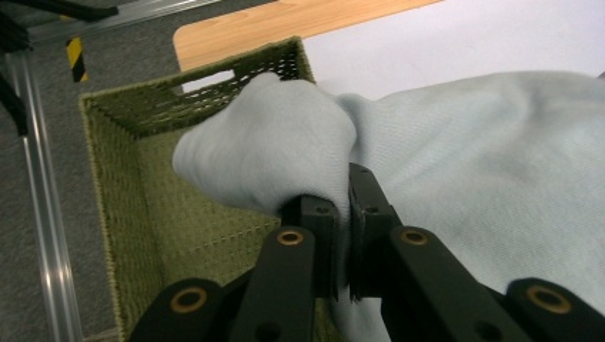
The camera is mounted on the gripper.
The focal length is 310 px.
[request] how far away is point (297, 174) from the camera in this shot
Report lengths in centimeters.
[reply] 9 cm from the camera.
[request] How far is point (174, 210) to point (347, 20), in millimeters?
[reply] About 402 mm.
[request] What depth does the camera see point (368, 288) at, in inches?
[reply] Maybe 3 in.
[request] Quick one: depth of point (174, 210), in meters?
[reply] About 0.42 m from the camera.
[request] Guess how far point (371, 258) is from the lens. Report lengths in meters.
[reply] 0.08 m, roughly.
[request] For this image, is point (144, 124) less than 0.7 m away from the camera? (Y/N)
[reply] Y.
